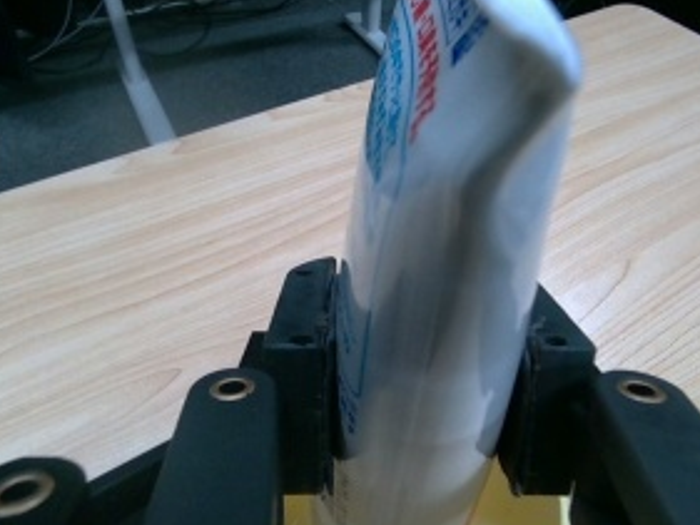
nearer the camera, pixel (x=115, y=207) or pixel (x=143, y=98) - Pixel (x=115, y=207)
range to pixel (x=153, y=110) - 1.49m
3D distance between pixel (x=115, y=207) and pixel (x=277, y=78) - 1.42m
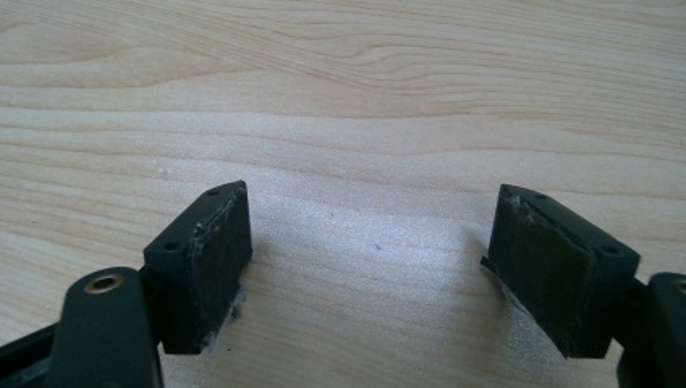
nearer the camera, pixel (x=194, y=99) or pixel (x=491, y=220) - Pixel (x=491, y=220)
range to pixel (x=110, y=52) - 0.14m
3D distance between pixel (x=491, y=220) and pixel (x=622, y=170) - 0.05m
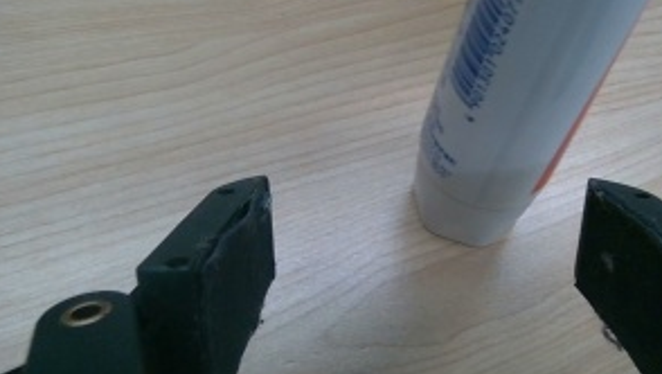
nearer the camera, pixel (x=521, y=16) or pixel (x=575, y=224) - Pixel (x=521, y=16)
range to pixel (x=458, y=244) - 0.15m
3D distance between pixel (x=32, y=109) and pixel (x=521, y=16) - 0.17m
